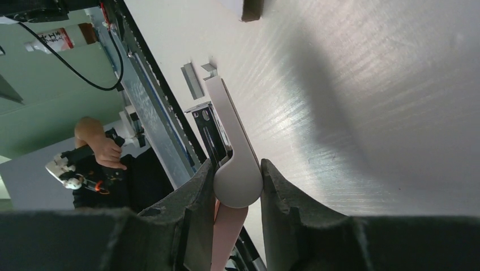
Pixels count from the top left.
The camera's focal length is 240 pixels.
[request] Straight-line distance, gripper fingertips to the small stapler near (233, 141)?
a: 3.3 cm
b: 7.3 cm
c: 1.5 cm
[reply] a
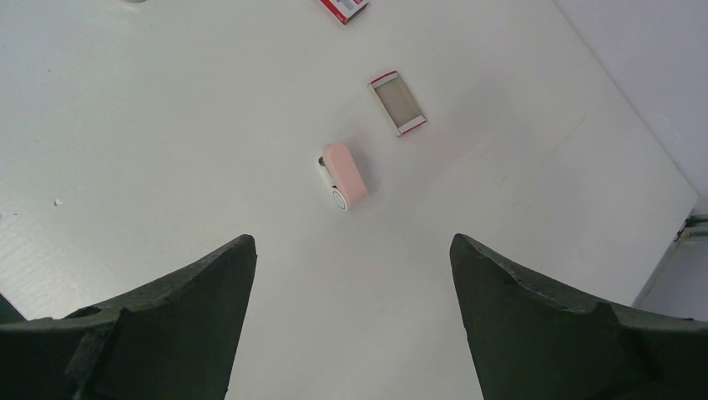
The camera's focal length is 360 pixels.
[request] Straight-line distance, gripper fingertips to the pink stapler?
a: 19.5 cm
b: 10.8 cm
c: 5.9 cm
[reply] a
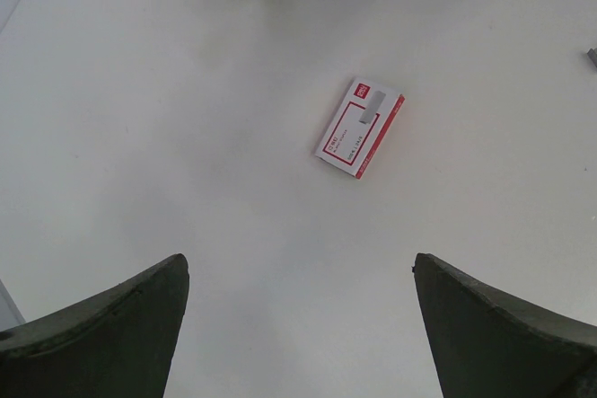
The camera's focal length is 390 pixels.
[request] Straight-line distance, gripper fingertips to the box near (360, 125)?
a: 17.4 cm
b: 9.5 cm
[reply] a
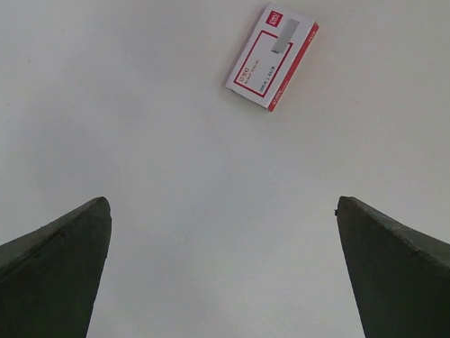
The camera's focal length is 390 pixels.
[request] Straight-line distance, gripper fingertips to the closed red-and-white box near (271, 56)?
a: 4.9 cm
b: 16.5 cm
c: 9.0 cm
[reply] b
